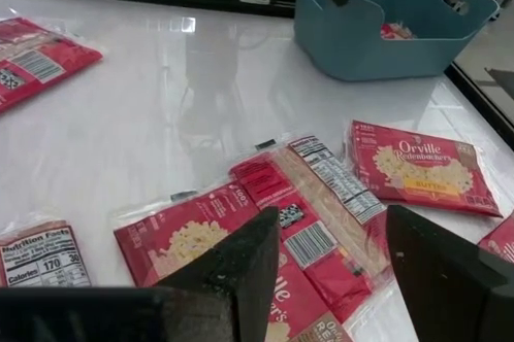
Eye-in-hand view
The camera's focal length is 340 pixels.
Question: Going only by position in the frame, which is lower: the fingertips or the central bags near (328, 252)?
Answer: In the frame, the central bags near (328, 252) appears lower than the fingertips.

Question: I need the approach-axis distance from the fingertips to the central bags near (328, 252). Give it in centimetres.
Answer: 12.8 cm ahead.

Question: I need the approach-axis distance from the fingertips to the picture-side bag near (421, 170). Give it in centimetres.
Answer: 23.5 cm ahead.

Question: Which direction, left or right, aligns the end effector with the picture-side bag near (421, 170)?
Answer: From what I can see, right.

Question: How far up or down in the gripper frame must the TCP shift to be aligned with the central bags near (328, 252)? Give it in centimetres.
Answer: The up/down offset of the central bags near (328, 252) from the tool axis, in the tool frame, is 10.6 cm down.

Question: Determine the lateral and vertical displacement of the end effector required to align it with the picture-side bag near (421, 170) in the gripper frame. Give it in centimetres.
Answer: Shift 11.9 cm to the right and 7.8 cm down.

